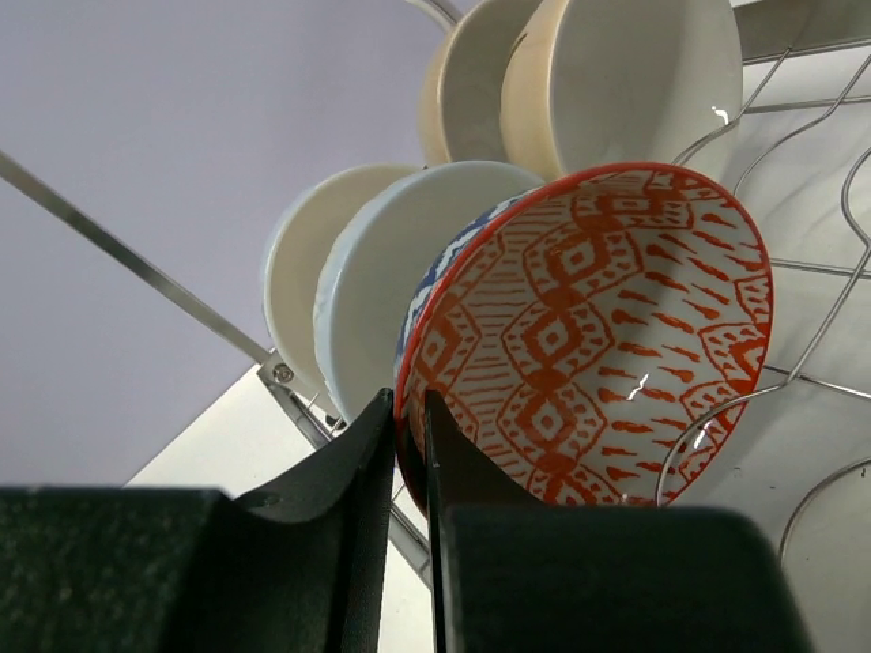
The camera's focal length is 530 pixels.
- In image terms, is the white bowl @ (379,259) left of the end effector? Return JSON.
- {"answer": true}
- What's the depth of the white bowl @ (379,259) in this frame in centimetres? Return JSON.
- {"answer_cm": 17.9}
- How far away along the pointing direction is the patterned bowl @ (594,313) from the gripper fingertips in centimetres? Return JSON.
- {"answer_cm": 3.9}
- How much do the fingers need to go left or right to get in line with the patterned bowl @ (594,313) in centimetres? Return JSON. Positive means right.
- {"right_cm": 6.0}
